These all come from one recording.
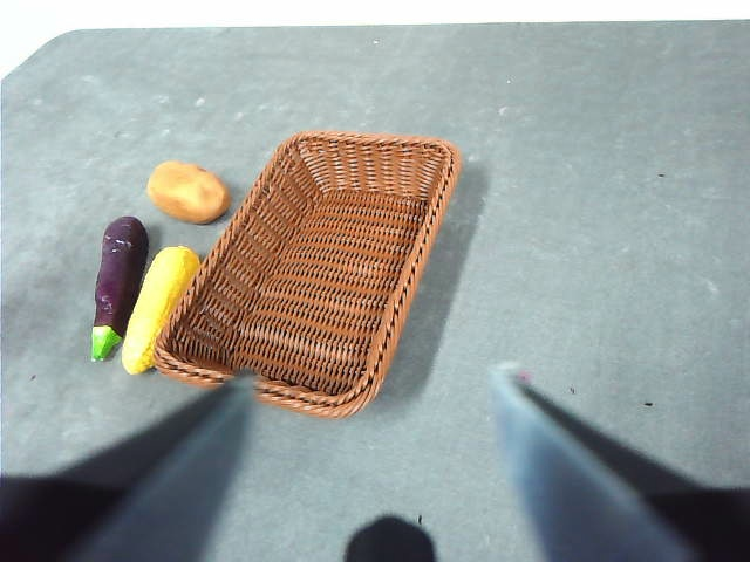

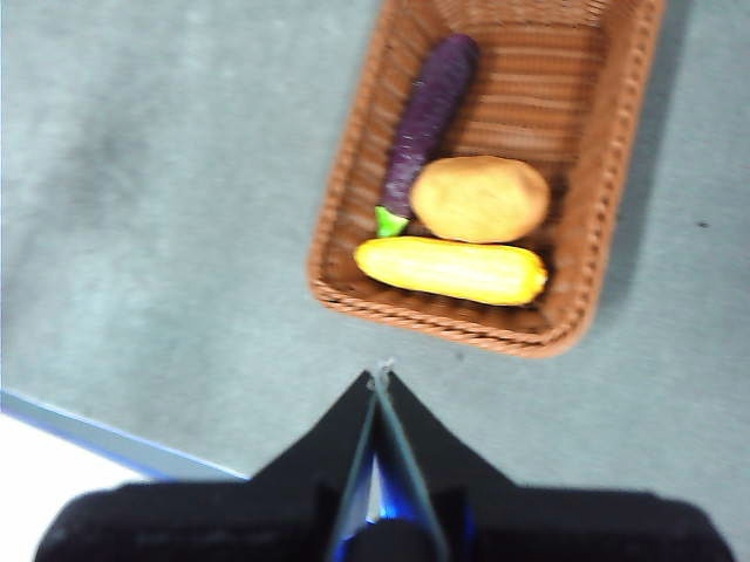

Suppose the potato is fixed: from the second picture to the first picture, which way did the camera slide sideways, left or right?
right

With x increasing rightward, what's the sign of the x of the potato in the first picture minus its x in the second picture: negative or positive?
negative

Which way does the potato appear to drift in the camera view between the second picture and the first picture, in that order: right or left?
left

